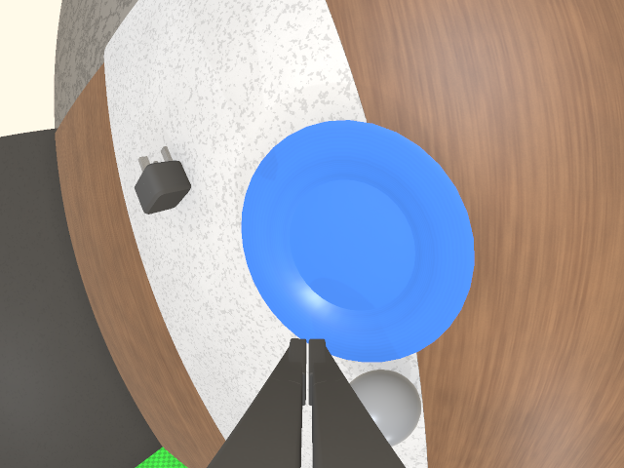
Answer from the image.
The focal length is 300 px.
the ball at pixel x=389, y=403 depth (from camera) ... 5.5 in
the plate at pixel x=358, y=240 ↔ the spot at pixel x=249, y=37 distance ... 6.0 in
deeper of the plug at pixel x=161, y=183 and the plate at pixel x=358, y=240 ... the plug
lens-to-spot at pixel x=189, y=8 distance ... 7.3 in
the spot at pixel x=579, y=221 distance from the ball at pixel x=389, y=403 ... 5.4 in
